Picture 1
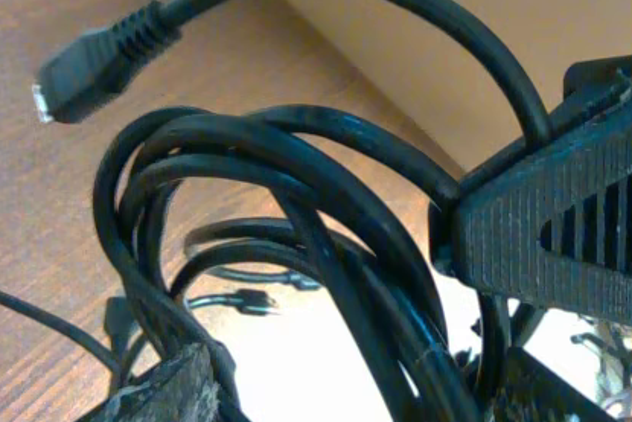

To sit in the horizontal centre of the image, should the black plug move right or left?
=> right
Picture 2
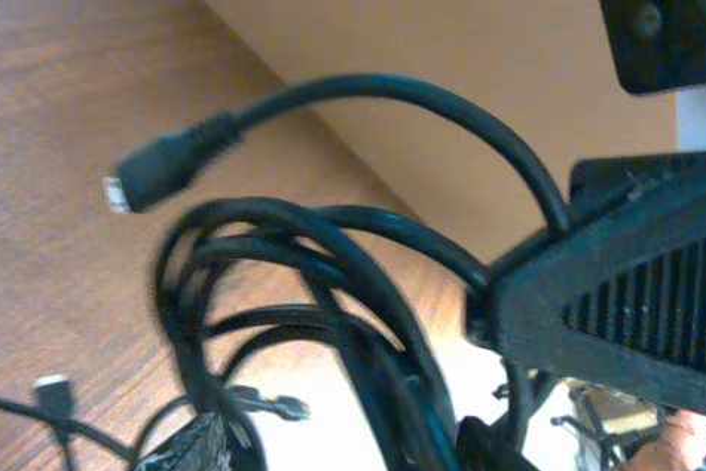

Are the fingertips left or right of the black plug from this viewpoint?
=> right
